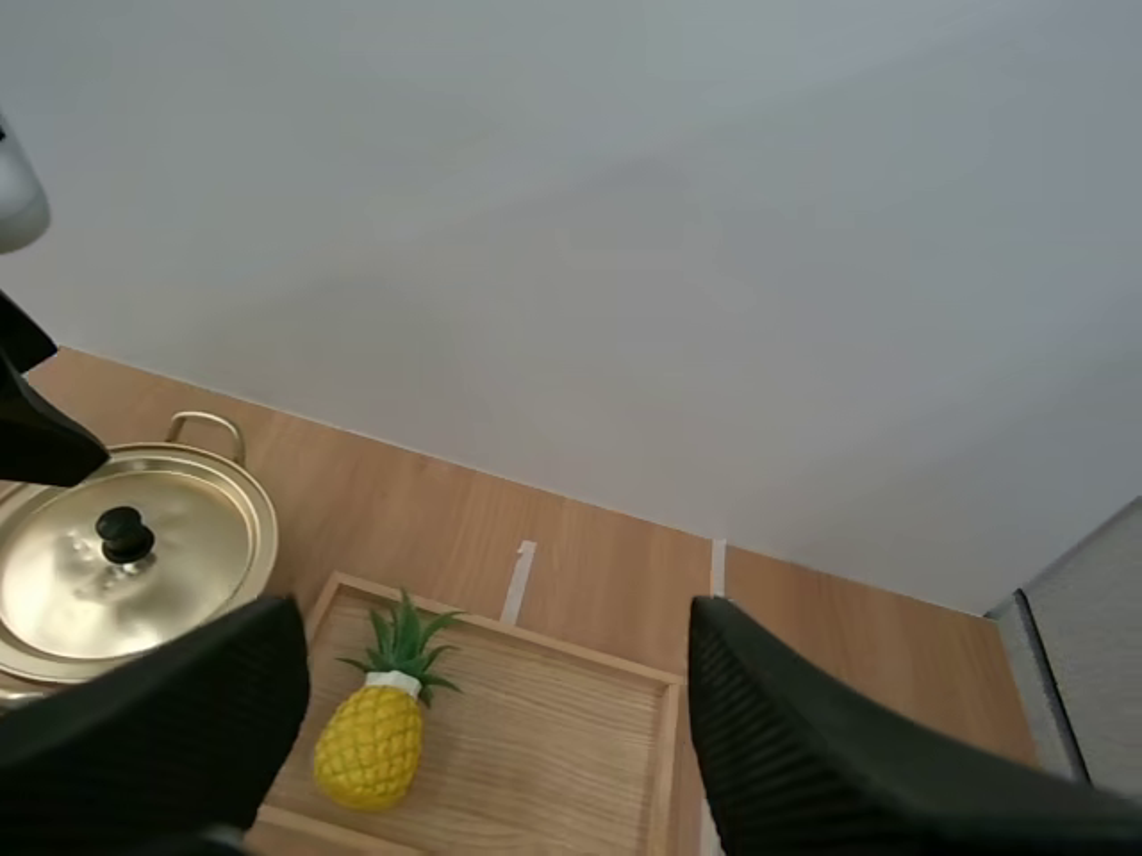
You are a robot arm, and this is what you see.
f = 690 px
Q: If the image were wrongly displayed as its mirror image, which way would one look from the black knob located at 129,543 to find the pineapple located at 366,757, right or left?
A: left
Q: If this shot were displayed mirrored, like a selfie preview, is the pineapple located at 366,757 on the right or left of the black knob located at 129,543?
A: left
